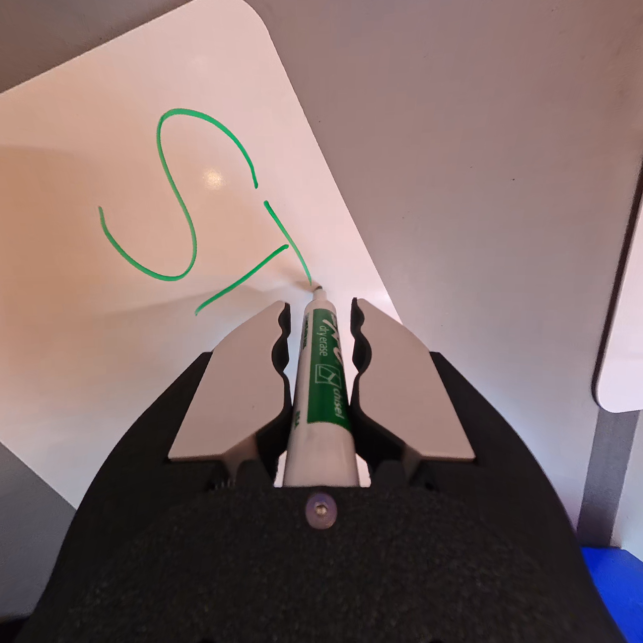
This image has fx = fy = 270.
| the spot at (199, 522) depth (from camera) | 0.048 m |
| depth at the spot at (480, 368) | 0.200 m |
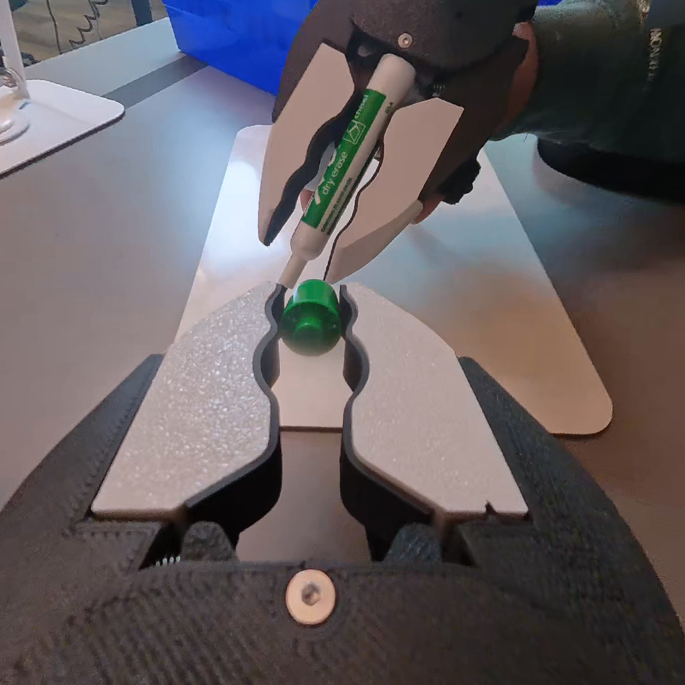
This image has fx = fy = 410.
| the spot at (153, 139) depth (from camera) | 0.367 m |
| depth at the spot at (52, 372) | 0.211 m |
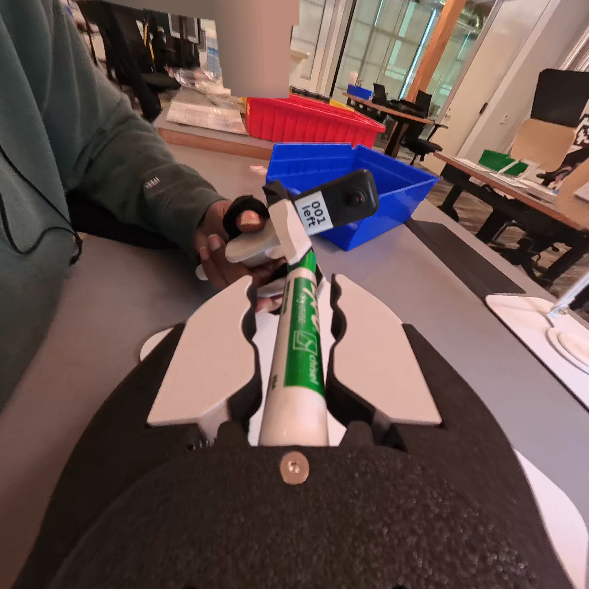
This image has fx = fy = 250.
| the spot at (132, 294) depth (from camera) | 0.252 m |
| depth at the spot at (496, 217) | 1.947 m |
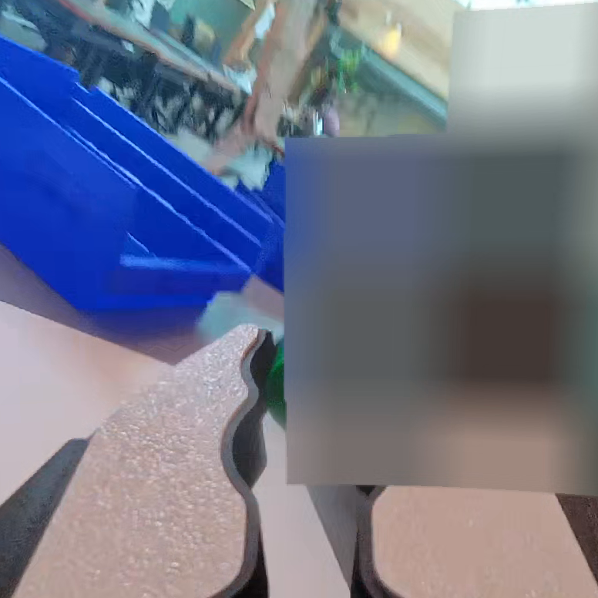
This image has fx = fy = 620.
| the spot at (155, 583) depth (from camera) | 0.068 m |
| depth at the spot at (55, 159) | 0.443 m |
